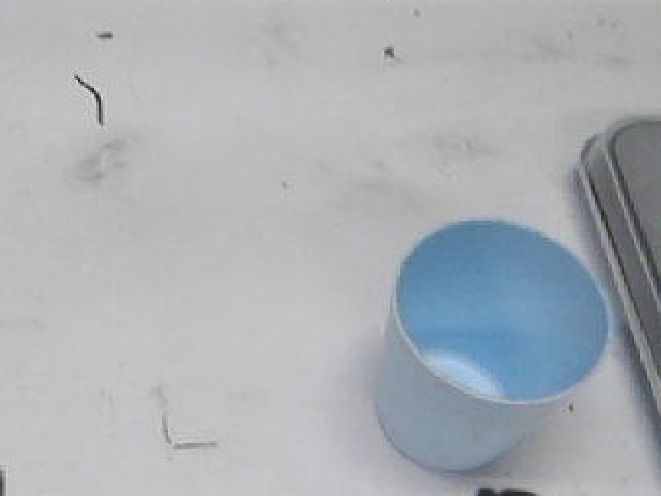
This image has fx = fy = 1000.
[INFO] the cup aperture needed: 10 cm.
